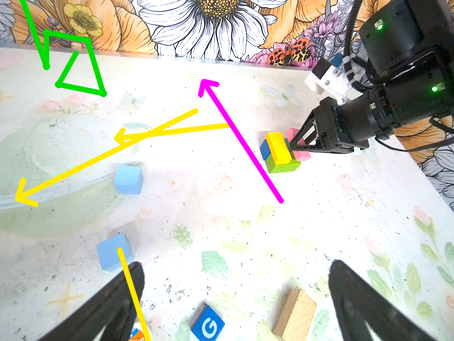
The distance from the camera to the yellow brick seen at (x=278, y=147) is 14.3 inches.
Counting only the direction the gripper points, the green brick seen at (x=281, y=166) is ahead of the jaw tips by 10.4 inches.
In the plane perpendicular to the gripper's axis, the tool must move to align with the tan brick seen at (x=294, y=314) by 3.0 inches to the right and 7.4 inches down.
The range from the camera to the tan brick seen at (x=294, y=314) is 9.8 inches.
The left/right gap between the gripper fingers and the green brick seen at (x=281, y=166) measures 3.4 inches to the right.
